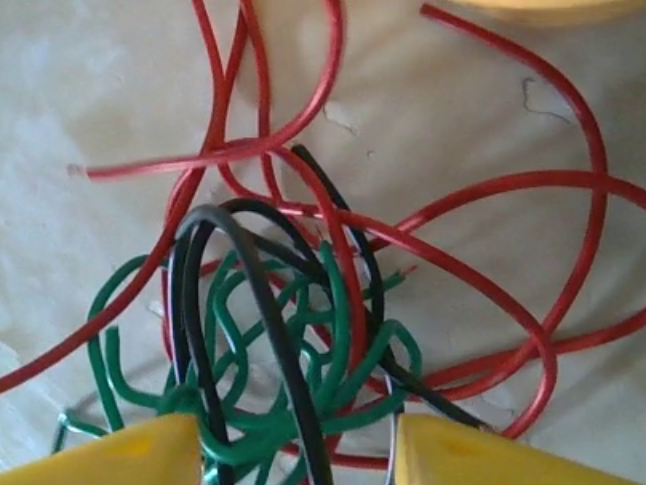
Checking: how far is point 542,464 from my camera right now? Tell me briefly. About 76 mm from the camera.
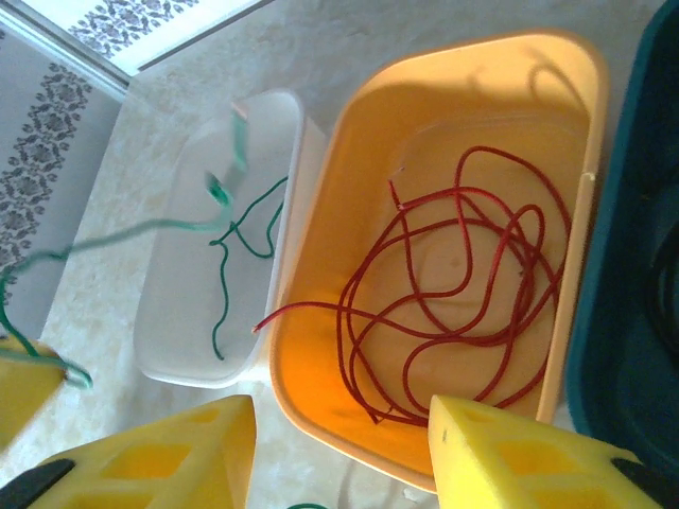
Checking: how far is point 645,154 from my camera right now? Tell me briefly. About 209 mm from the camera.
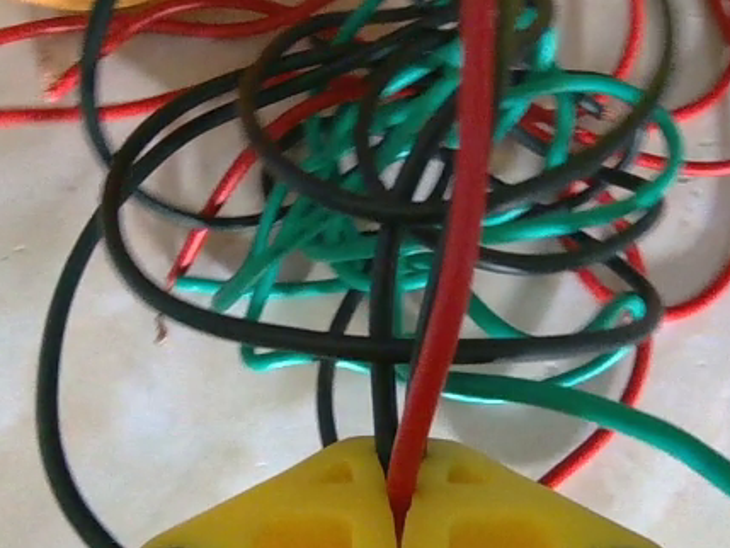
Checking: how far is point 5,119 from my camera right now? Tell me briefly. About 143 mm from the camera.
